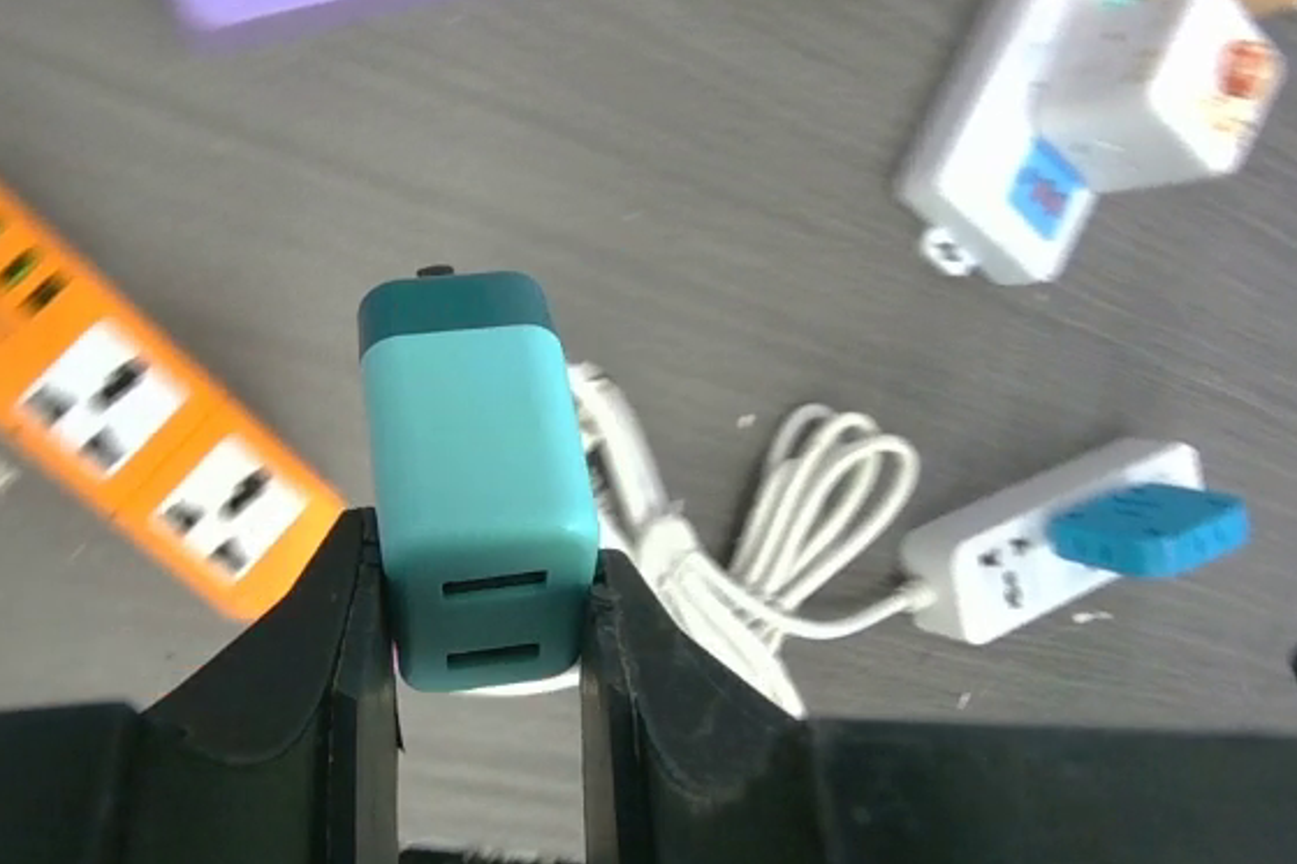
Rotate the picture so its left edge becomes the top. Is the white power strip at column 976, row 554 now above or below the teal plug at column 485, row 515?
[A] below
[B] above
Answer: A
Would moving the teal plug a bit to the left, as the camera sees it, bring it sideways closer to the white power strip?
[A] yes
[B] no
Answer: B
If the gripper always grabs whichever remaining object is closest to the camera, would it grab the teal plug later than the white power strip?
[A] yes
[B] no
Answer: B
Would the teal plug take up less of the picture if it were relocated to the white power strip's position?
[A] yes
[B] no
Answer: A
